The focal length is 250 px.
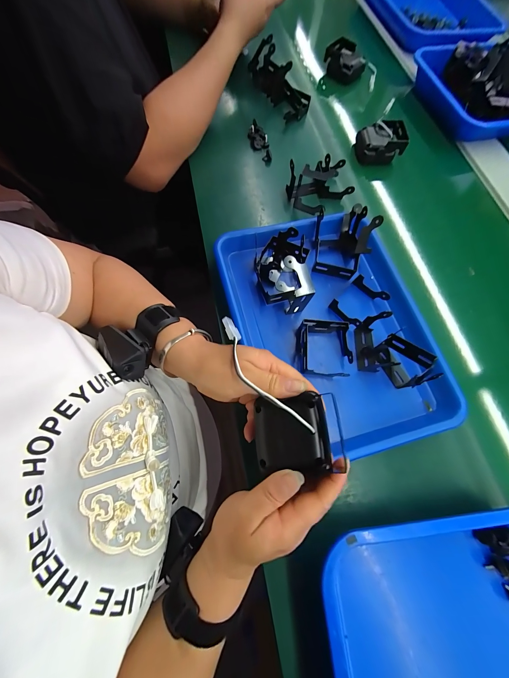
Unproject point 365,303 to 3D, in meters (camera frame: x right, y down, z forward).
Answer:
(0.164, -0.054, 0.380)

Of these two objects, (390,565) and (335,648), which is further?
(390,565)

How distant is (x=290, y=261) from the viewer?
1.014 feet

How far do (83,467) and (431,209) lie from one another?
88.9 centimetres

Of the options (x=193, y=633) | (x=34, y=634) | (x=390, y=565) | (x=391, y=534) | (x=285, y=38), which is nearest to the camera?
(x=34, y=634)

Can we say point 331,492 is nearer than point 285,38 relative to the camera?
Yes

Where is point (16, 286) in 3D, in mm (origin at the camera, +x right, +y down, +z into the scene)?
(-179, -40, 187)

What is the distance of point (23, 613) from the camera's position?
14.7cm

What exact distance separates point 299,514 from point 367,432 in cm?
15.6

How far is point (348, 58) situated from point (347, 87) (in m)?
0.054

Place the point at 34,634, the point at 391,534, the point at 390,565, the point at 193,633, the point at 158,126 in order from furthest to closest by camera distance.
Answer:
the point at 158,126
the point at 390,565
the point at 391,534
the point at 193,633
the point at 34,634

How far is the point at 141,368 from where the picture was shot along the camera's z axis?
250 millimetres

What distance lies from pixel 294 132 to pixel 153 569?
27.30 inches

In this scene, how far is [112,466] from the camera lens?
0.207 meters

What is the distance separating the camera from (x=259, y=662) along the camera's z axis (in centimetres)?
86.4

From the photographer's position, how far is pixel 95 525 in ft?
0.613

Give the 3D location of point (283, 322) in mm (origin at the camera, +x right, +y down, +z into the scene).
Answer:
(42, -24, 369)

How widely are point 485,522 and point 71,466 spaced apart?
1.237ft

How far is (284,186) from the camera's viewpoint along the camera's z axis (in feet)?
1.473

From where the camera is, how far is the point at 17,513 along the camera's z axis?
0.488ft

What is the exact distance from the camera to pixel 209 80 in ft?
1.281

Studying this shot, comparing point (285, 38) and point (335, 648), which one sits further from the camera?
point (285, 38)

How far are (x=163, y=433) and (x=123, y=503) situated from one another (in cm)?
7.0
